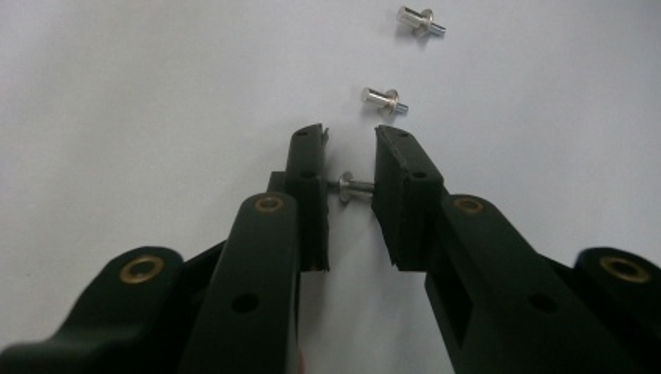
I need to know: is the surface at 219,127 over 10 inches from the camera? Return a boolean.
False
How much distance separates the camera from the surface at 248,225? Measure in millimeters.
Roughly 67 millimeters.
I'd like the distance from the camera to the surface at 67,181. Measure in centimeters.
Roughly 10 centimeters.
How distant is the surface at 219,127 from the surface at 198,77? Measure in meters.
Roughly 0.02 meters.
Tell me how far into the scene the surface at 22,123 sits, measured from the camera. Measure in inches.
Roughly 4 inches.
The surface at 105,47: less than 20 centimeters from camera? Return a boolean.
True
